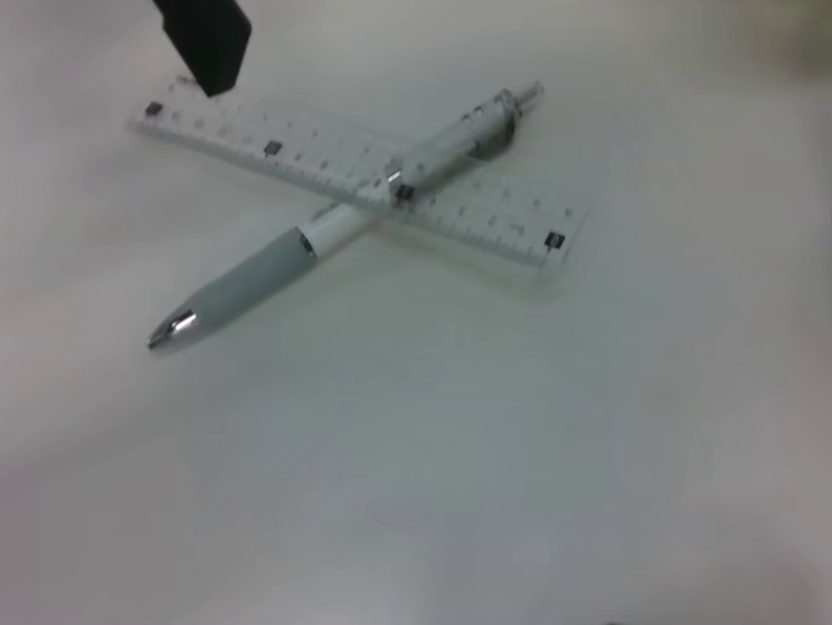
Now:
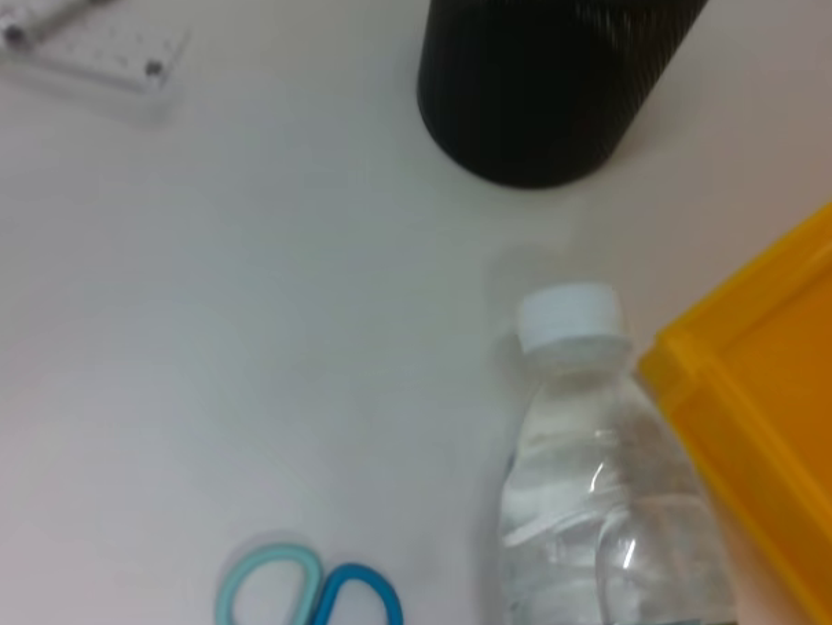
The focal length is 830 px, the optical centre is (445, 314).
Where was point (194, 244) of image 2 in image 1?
[589, 451]
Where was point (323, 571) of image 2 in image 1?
out of view
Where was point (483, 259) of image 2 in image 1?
out of view
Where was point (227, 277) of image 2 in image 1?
[628, 498]
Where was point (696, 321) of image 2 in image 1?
out of view
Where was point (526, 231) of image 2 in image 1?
out of view
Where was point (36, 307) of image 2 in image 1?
[413, 511]
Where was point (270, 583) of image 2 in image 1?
out of view
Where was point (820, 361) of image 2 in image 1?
out of view
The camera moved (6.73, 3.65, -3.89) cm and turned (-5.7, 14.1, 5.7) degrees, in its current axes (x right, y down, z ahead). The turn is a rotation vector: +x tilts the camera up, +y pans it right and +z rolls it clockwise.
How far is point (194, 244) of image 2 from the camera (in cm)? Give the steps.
Match in image 1: (589, 451)
Lens distortion: small
Corrected for the turn = (589, 451) rotated by (5.7, -14.1, -5.7) degrees = (391, 361)
Parallax in x = 391 - 194 = 197 px
Pixels from centre = 391 - 445 = -54 px
Depth = (focal length * move right - pixels from centre * move ahead) / parallax = (830 * 6.73 - (-54) * (-3.89)) / 197 = (5585.9 - 210.06) / 197 = 5375.84 / 197 = 27.3 cm
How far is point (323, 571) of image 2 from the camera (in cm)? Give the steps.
Match in image 1: out of view, so can't triangulate
Depth by eye: about 24.5 cm
